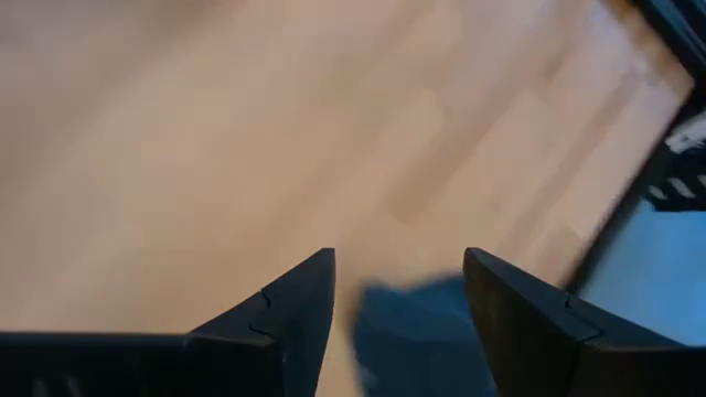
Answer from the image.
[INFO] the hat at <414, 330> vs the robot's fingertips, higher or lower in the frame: lower
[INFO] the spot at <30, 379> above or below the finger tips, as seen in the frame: below
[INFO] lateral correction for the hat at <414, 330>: right
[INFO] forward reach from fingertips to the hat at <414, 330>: 0.169 metres
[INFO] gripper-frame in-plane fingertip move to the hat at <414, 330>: 0.042 metres to the right; 0.165 metres down
